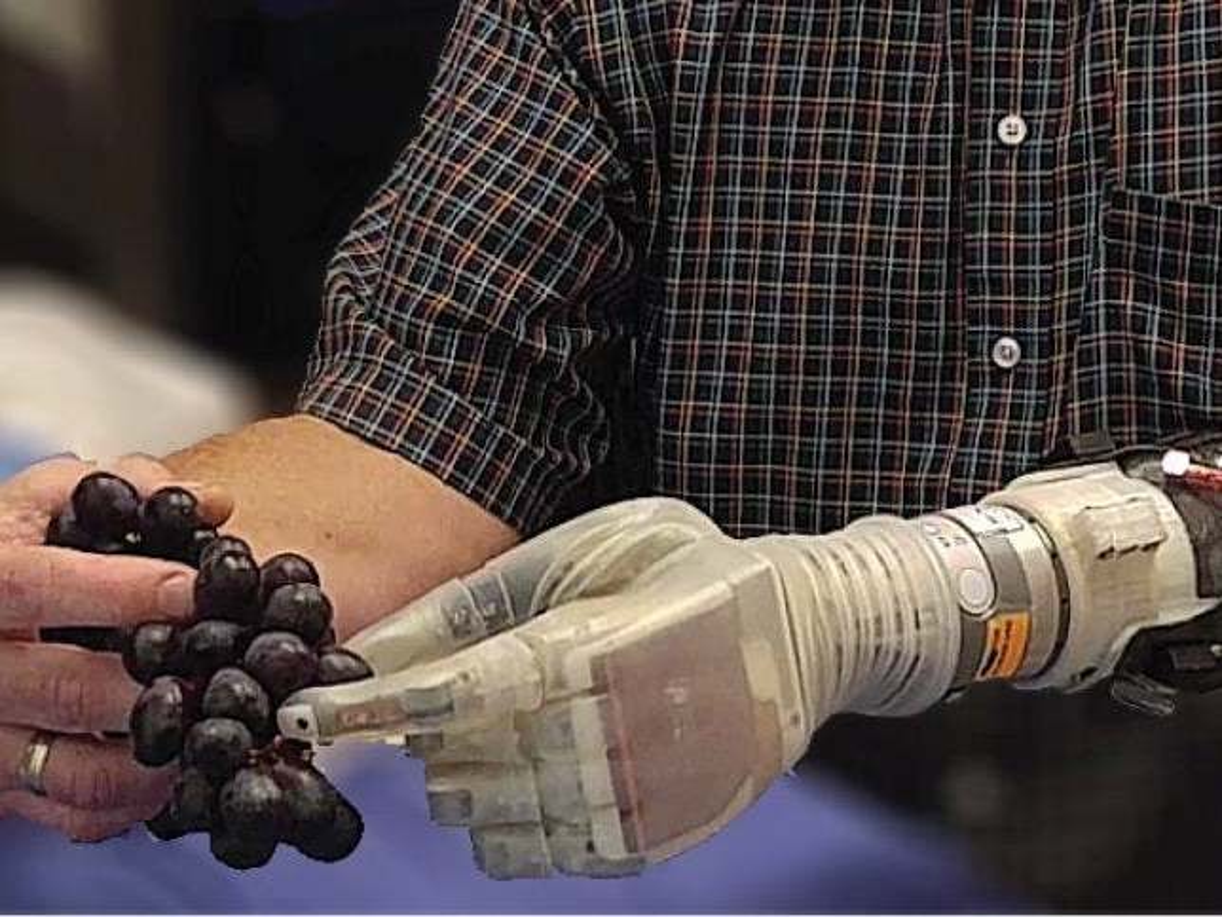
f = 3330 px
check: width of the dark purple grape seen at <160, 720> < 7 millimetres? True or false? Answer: false
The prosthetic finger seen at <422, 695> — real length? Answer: 80 millimetres or so.
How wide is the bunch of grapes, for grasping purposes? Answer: The bunch of grapes: about 70 millimetres.
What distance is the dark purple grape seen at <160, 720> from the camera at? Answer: That's 1064 millimetres.
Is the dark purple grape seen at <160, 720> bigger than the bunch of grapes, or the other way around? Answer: In real life, the bunch of grapes.
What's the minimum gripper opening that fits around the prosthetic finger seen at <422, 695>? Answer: Probably around 19 millimetres.
